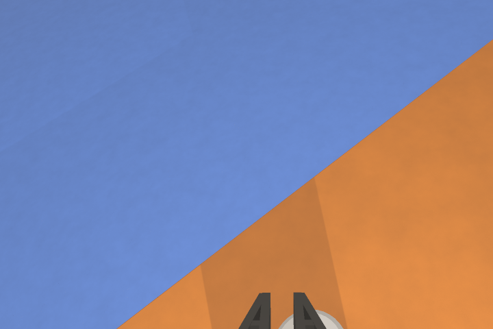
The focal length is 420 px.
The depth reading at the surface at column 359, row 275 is 19.9 inches.
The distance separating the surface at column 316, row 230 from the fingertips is 17.0 inches.
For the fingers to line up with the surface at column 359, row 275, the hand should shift 3.8 inches to the right.
